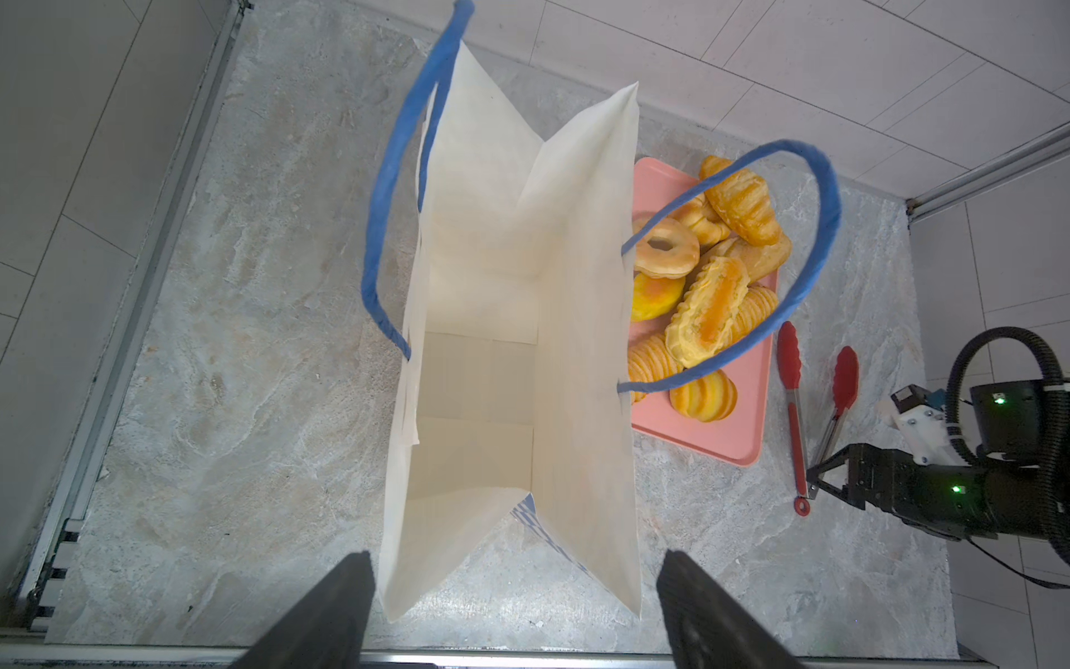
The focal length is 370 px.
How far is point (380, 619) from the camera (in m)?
0.376
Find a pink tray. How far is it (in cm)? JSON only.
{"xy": [730, 440], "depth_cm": 50.9}
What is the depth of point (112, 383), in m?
0.370
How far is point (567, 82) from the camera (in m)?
0.551
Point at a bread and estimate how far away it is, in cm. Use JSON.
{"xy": [700, 328], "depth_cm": 45.9}
